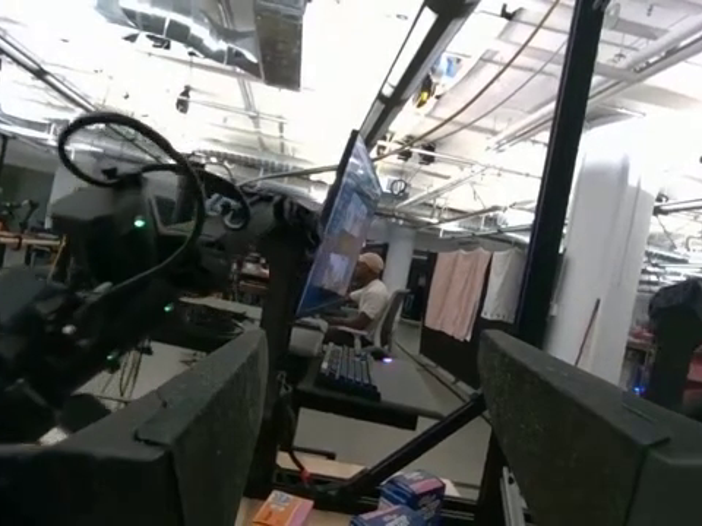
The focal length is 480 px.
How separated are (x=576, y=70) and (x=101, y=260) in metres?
0.730

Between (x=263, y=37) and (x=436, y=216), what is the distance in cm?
294.3

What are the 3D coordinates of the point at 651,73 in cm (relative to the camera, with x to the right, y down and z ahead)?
(206.8, -130.6, 333.5)

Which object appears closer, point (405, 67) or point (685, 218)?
point (405, 67)

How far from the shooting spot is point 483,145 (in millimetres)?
5134

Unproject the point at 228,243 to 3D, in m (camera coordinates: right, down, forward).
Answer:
(-0.122, -0.020, 0.469)

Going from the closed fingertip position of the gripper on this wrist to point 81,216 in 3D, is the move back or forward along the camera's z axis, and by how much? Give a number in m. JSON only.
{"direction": "forward", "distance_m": 0.211}

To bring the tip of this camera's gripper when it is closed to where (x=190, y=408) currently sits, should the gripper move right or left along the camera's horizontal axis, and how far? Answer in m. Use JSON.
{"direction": "left", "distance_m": 0.029}

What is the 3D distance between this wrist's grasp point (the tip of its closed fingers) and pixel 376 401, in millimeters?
1044

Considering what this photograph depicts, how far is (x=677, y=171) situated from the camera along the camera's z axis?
190.77 inches

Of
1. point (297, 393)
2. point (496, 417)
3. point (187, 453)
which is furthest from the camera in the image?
point (297, 393)

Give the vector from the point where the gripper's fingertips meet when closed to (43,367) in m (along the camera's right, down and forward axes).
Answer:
(-0.210, 0.049, 0.194)

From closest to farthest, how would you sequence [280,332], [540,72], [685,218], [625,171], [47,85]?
[280,332] < [540,72] < [625,171] < [47,85] < [685,218]

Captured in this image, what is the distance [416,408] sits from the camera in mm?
1115

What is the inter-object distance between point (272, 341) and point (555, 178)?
1.591 ft

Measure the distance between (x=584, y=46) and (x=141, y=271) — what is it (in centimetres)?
73.5

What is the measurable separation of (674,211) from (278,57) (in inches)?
177.16

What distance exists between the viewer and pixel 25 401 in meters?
0.297

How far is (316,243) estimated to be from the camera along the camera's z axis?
663 millimetres

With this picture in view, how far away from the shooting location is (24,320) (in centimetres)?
29.5

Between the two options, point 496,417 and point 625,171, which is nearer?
point 496,417

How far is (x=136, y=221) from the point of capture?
34.2 cm

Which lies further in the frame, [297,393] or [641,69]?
[641,69]

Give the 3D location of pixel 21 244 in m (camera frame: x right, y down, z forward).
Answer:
(-3.161, -0.175, 4.372)

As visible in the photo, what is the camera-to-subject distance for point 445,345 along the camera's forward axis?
19.533ft

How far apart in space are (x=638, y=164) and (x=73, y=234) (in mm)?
4781

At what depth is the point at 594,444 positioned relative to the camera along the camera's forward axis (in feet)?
0.223
